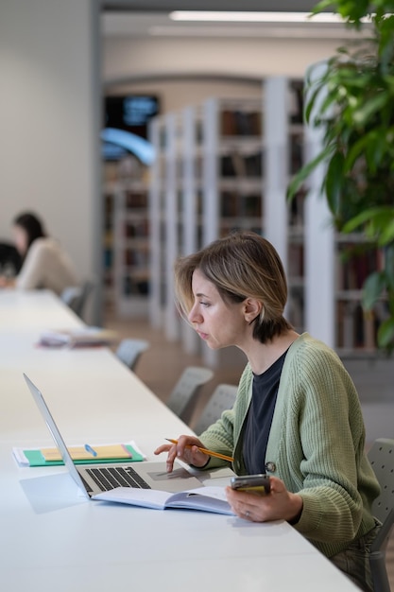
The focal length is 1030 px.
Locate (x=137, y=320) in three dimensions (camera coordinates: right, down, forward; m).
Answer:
(-0.84, 0.34, 14.63)

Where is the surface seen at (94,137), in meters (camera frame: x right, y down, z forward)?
(-0.92, -1.42, 9.28)

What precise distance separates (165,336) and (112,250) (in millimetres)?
4497

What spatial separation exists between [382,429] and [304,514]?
116 centimetres

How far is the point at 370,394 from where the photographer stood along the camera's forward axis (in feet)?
25.8

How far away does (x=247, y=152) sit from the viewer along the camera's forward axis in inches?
408

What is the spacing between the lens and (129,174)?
16.2m

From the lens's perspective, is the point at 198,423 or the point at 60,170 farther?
the point at 60,170

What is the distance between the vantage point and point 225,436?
270cm

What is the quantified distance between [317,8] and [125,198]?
13.6 metres

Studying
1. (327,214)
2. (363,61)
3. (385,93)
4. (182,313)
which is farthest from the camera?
(327,214)

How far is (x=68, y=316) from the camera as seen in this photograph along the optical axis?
6.53 metres

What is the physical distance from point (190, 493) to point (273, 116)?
7.37 m

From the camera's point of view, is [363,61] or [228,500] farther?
[363,61]

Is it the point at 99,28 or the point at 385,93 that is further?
the point at 99,28

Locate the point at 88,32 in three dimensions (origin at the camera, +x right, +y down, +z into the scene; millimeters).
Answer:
(-969, -2346, 9227)

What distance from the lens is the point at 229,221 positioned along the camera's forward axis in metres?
10.4

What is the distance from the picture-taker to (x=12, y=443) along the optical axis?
291cm

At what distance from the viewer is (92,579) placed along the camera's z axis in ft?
5.63

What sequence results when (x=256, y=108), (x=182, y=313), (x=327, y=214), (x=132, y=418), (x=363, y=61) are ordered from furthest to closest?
(x=256, y=108)
(x=327, y=214)
(x=363, y=61)
(x=132, y=418)
(x=182, y=313)

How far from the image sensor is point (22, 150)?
9398mm

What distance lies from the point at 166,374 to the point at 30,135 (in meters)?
2.50

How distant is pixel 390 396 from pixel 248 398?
5.40 metres
